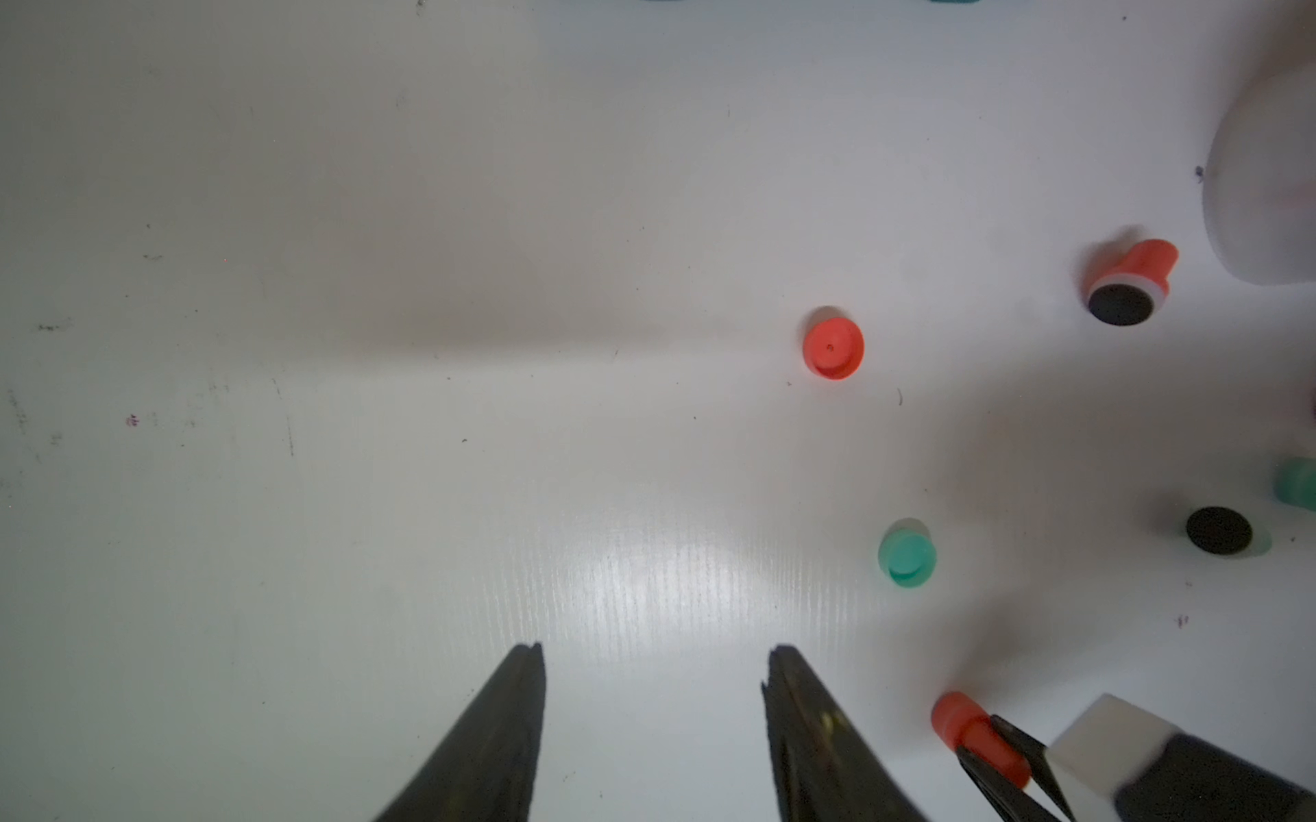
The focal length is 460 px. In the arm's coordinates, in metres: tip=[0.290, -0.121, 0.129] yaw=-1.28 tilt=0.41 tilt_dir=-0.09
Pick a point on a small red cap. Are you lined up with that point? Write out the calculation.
Small red cap: at (833, 340)
Where the gripper would land: (614, 503)
Offset right in the picture ≈ 0.100 m
Offset up in the picture ≈ 0.070 m
Picture right, in the arm's axes = (cos(yaw), sin(yaw)) = (cos(-1.28), sin(-1.28)) = (0.287, -0.958)
Picture up, in the arm's axes = (-sin(yaw), cos(yaw)) = (0.958, 0.287)
Move = offset right × picture right + offset up × picture up = 0.100 × (0.287, -0.958) + 0.070 × (0.958, 0.287) = (0.096, -0.076) m
Target = tip + move = (0.290, -0.121) + (0.096, -0.076) = (0.386, -0.197) m
Distance to move = √(0.096² + (-0.076)²) = 0.122 m
Lined up (within 0.02 m)? 0.122 ≥ 0.02, so no
